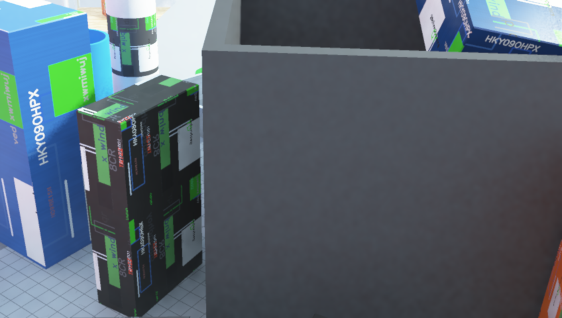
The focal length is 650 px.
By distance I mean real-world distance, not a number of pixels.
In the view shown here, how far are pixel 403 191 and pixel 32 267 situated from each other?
0.32m

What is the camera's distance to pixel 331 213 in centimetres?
41.0

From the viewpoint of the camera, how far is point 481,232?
0.42 m

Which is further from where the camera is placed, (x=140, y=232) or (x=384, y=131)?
(x=140, y=232)

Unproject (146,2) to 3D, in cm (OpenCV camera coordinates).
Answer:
(-16.1, -18.7, 78.0)

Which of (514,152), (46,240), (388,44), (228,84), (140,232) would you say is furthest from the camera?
(388,44)

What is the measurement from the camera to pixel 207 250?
1.385ft

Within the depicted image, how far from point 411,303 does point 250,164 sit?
0.15 m

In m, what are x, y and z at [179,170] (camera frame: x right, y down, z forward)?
(-0.075, 0.009, 0.478)

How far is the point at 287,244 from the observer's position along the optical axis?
0.42 m

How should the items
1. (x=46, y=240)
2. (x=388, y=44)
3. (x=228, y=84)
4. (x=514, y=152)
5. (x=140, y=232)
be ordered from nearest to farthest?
(x=228, y=84)
(x=514, y=152)
(x=140, y=232)
(x=46, y=240)
(x=388, y=44)

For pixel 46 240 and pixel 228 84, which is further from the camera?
pixel 46 240

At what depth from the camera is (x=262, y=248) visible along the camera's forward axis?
42.2cm

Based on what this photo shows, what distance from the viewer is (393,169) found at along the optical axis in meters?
0.40

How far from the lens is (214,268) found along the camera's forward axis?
0.43 m

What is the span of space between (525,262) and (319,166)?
15.7cm

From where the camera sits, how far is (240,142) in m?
0.39

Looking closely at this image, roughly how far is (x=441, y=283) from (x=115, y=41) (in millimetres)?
525

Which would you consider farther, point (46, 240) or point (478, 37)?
point (46, 240)

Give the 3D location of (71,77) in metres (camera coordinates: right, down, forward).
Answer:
(-0.159, -0.062, 0.493)

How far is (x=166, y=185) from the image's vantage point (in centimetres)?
46.9

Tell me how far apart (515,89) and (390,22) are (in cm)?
29.2

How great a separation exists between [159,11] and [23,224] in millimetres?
1874
